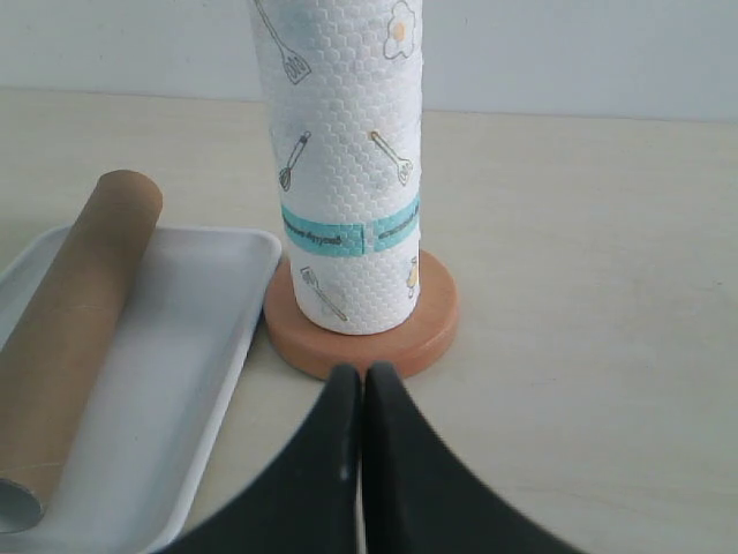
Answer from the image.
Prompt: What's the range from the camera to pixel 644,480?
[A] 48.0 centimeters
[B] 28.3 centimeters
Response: [B]

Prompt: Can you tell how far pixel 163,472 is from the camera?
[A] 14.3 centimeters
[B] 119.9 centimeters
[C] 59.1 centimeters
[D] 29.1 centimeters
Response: [D]

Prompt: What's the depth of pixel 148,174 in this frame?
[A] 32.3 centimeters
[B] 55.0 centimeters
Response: [B]

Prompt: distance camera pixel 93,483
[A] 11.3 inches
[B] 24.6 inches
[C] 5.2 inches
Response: [A]

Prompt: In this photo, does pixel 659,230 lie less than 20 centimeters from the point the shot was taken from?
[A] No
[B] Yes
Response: [A]

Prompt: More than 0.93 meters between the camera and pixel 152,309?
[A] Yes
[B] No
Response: [B]

